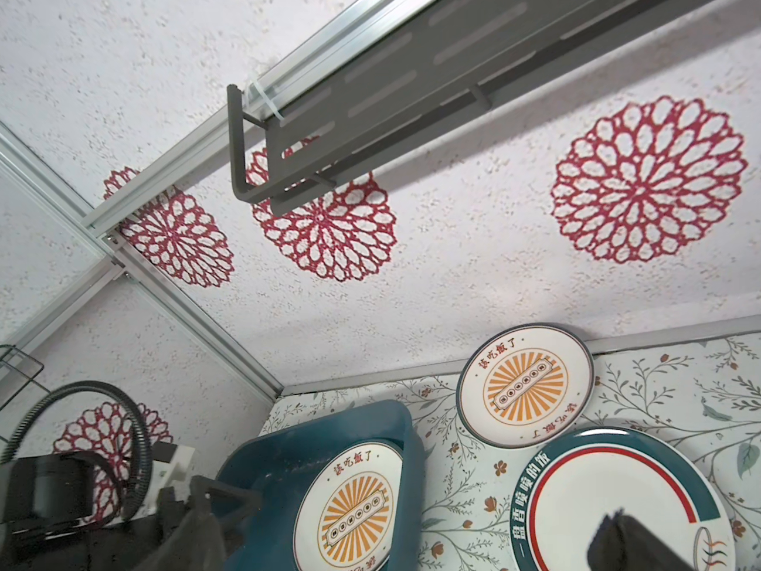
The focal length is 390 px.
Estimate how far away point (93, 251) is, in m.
0.64
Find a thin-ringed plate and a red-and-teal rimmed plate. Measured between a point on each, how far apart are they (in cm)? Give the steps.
Thin-ringed plate: at (524, 388), depth ≈ 50.8 cm
Red-and-teal rimmed plate: at (598, 471), depth ≈ 39.4 cm
Difference across the image ≈ 7.3 cm
Depth difference = 50.8 - 39.4 = 11.4 cm
Distance = sqrt(difference across the image^2 + depth difference^2) = sqrt(7.3^2 + 11.4^2) = 13.5 cm
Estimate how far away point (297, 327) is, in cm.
70.4
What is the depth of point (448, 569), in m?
0.41
